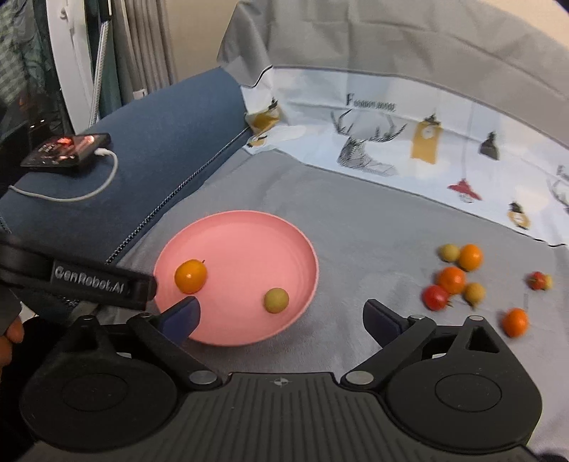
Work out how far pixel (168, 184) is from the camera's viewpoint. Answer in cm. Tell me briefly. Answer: Looks like 37.2 centimetres.
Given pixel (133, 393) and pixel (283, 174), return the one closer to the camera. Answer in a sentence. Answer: Pretty sure it's pixel (133, 393).
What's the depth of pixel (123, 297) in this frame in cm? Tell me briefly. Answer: 11.6 centimetres or so.
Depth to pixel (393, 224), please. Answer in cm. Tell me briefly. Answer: About 38.1 centimetres.
